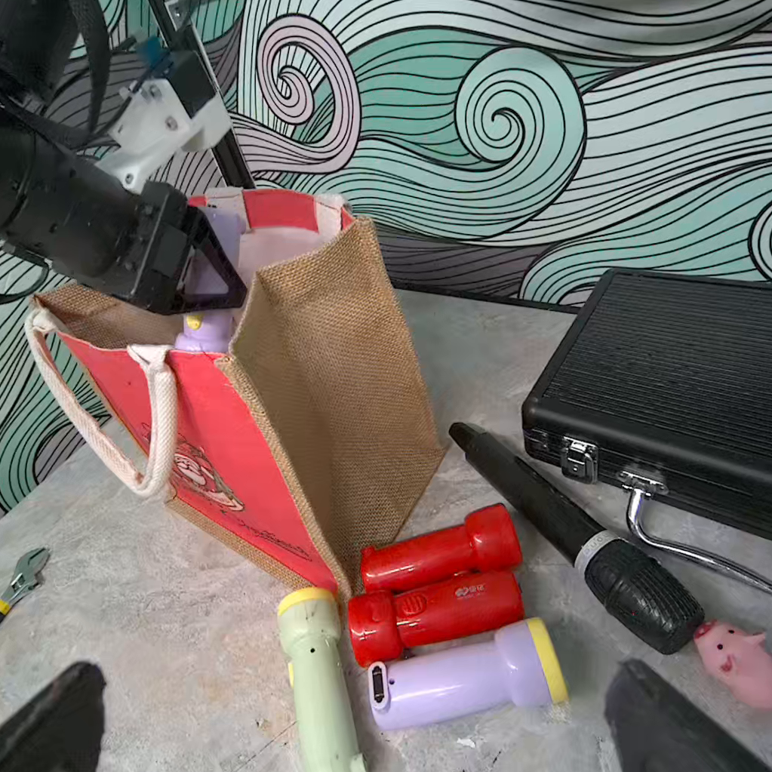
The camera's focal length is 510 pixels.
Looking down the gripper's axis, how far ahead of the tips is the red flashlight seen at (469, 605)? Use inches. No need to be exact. 8 inches
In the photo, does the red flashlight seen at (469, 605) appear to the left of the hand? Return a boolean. false
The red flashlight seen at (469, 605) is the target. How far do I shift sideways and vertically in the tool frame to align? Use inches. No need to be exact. right 3 inches; down 8 inches
